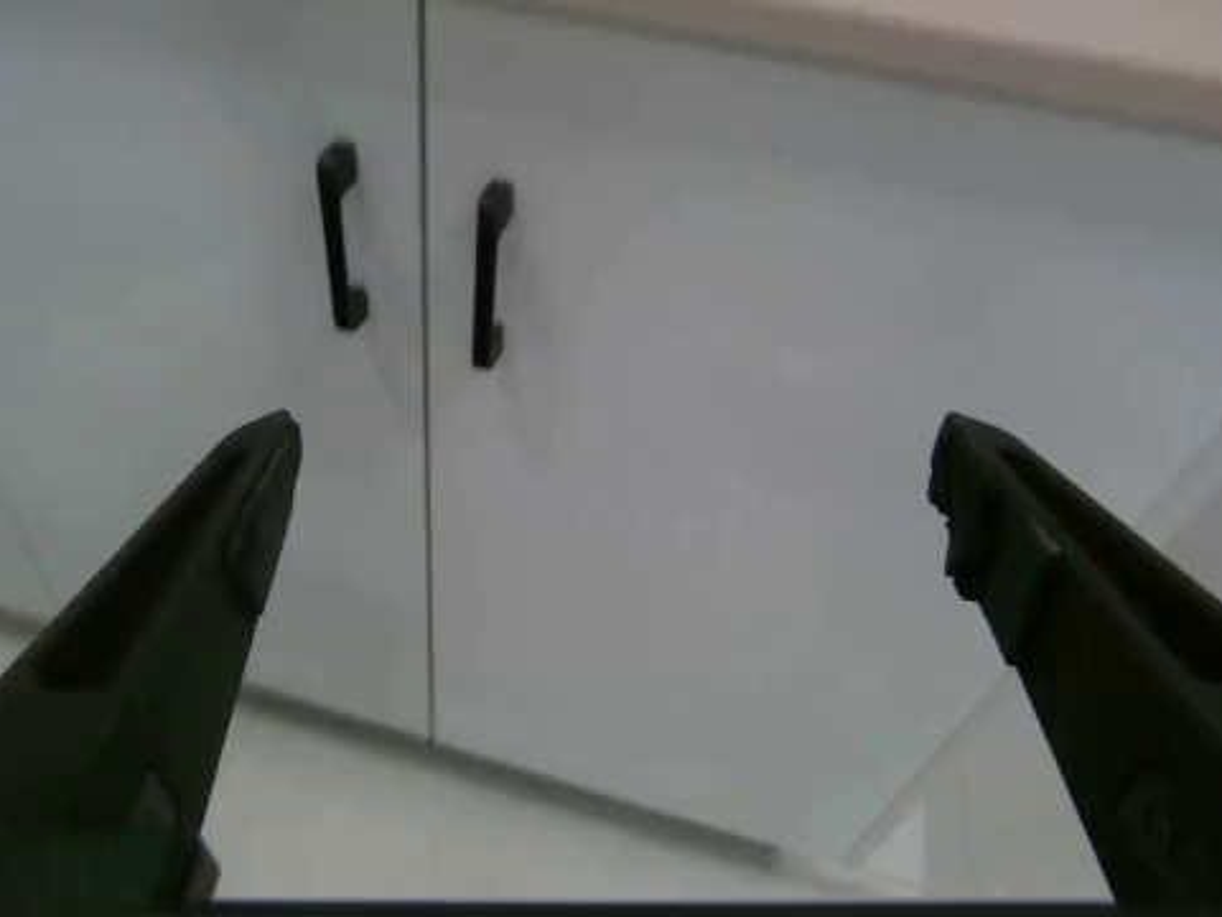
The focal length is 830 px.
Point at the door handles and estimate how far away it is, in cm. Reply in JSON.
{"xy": [339, 235], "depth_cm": 40.9}
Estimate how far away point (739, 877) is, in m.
0.799
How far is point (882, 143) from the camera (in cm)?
32.4
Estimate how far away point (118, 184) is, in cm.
45.6
